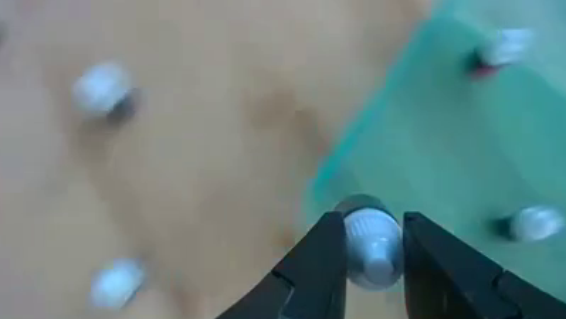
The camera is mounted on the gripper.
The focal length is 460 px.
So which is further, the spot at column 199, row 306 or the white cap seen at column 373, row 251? spot at column 199, row 306
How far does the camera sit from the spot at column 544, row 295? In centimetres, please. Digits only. 6.4
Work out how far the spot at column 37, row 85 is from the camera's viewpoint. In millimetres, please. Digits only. 272
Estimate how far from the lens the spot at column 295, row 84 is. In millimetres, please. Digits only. 281
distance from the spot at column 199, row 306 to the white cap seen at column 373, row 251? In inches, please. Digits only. 6.9
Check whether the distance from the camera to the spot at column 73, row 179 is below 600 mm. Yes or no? yes
